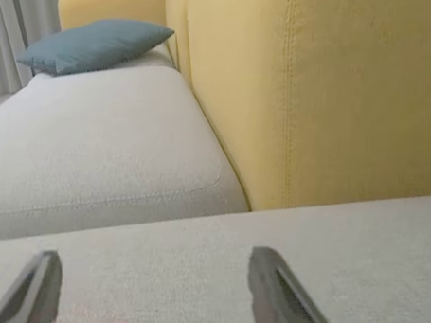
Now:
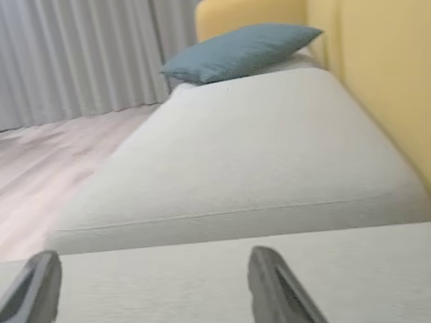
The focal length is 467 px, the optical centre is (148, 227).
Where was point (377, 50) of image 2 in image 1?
[209, 53]
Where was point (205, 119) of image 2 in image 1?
[49, 112]
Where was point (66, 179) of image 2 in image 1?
out of view
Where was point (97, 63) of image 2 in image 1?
out of view
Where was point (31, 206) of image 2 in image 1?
out of view
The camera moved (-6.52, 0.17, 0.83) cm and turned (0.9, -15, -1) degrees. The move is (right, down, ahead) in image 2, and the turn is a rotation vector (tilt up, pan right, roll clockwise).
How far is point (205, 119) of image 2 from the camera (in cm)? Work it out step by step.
Match in image 1: (49, 112)
Lens distortion: small
Corrected for the turn = (49, 112) rotated by (-0.9, 15, 1) degrees = (175, 121)
Shift in x = 175 − 205 = -30 px
Pixels from centre = 175 − 148 = 27 px
Depth = (focal length × move right − pixels from centre × move ahead) / shift = (467 × (-6.52) − 27 × 0.83) / (-30) = (-3044.84 − 22.41) / (-30) = -3067.25 / (-30) = 102.2 cm
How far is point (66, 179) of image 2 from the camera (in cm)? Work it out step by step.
Match in image 1: out of view, so can't triangulate
Depth by eye ≈ 227.2 cm
